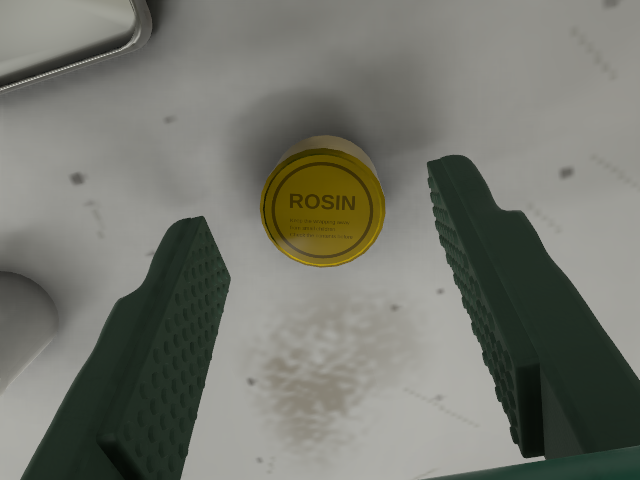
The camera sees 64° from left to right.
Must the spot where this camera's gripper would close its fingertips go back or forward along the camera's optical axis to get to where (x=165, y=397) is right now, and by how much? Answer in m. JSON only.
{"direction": "back", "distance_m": 0.051}

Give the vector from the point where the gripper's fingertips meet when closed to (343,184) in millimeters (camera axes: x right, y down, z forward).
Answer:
(6, -6, -6)

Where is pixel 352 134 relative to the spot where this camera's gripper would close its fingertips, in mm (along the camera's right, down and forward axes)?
(9, -23, 11)

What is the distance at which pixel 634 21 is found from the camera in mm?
141

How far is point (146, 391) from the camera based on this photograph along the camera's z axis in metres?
0.09

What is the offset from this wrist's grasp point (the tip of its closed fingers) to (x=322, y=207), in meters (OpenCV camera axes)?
(0.000, 0.000, -0.004)

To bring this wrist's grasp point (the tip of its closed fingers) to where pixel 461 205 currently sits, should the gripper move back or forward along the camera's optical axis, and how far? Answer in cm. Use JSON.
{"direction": "back", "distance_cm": 3.9}

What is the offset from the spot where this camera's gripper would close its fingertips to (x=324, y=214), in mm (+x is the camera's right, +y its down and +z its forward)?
(1, 2, -3)

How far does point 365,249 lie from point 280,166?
34 millimetres

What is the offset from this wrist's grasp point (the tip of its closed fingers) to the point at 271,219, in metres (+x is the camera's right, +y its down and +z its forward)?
(-0.014, 0.003, -0.001)

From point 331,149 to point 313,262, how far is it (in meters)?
0.03

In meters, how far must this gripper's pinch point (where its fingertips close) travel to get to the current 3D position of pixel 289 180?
0.01

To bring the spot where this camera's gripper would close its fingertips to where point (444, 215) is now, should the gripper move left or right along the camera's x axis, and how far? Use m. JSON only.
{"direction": "right", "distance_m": 0.026}

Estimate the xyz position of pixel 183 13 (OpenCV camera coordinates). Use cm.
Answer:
(-3.9, -6.4, 14.6)

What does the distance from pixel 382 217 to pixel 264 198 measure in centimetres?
3.3

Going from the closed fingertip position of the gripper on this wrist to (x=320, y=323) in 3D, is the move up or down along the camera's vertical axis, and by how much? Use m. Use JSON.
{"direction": "down", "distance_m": 0.038}

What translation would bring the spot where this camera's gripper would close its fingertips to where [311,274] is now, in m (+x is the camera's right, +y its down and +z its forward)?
(-0.003, 0.020, 0.029)

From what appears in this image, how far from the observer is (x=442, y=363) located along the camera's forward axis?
0.19 m

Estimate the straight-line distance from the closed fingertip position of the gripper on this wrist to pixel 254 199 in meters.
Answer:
0.03

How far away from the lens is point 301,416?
0.650ft
